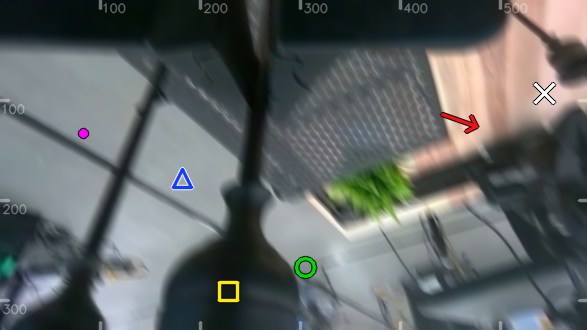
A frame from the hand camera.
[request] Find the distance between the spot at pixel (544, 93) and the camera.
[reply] 46.7 centimetres
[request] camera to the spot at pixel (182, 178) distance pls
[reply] 191.3 centimetres
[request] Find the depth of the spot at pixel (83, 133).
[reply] 157.4 centimetres
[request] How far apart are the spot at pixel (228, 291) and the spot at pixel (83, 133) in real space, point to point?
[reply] 187.5 centimetres
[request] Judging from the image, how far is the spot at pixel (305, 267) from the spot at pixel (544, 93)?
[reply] 296.7 centimetres
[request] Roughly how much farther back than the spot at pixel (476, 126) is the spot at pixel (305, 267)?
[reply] 264.3 centimetres
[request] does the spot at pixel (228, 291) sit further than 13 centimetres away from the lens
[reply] nope
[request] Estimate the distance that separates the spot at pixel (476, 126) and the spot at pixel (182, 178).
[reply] 174.2 centimetres
